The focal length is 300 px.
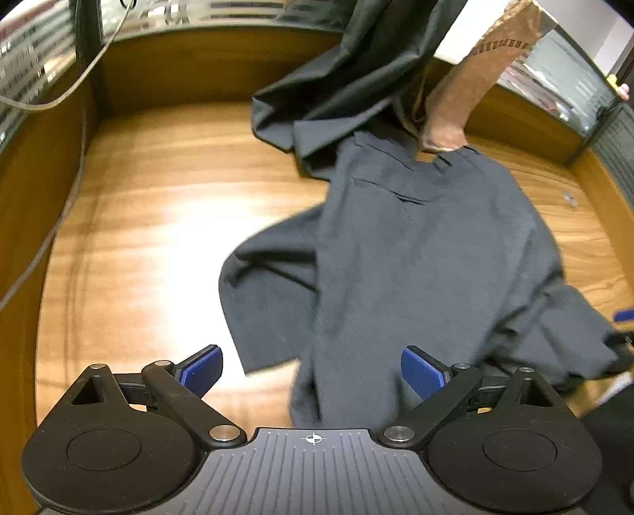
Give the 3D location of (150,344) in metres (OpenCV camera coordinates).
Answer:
(-0.133, 0.059, 0.202)

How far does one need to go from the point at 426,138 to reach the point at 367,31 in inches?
7.75

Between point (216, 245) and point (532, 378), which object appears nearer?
point (532, 378)

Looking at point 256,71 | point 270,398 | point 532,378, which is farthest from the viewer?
point 256,71

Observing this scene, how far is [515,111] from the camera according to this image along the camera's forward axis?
0.424 metres

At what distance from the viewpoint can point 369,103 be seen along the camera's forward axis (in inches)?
11.91

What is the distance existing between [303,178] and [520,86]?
19.08 inches

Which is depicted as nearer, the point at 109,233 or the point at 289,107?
the point at 109,233

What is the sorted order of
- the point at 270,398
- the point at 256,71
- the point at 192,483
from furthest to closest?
the point at 256,71 → the point at 270,398 → the point at 192,483

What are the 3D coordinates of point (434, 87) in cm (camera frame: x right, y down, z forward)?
(17.9, -27.9, 36.3)

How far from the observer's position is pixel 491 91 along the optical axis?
38.3 centimetres

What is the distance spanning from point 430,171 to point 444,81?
0.165 meters

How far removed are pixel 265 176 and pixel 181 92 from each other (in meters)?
0.194

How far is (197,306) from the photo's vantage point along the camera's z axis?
22.7cm

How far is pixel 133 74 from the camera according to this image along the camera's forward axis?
270 mm

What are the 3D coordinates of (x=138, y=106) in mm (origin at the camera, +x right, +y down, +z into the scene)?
(-252, -230, 312)

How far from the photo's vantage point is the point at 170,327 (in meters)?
0.213

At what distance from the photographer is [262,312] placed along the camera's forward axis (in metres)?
0.232

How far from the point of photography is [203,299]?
23.1cm

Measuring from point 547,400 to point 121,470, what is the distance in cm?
11.0

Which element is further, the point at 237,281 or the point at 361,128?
the point at 361,128

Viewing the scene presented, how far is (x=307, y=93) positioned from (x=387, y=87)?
0.343 feet

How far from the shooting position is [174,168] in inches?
11.07
